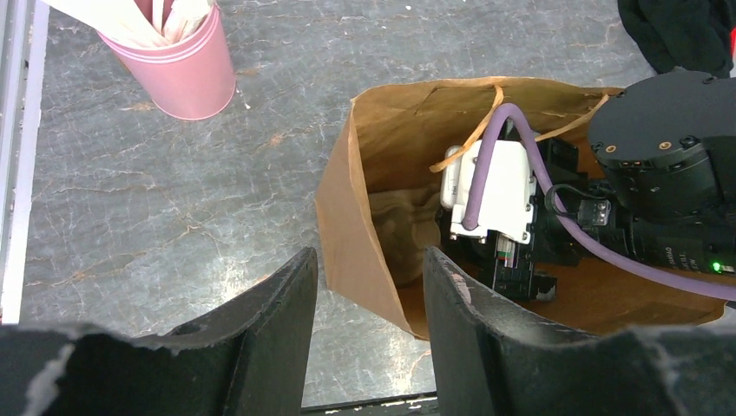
Operator: How far forward along the gripper's pointing direction does the paper bag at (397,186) sit relative to the gripper's fingertips, in m? No need to be exact. Number only.
Robot: 0.23
Operator: The paper bag is on the left or the right of the end effector?
Robot: right
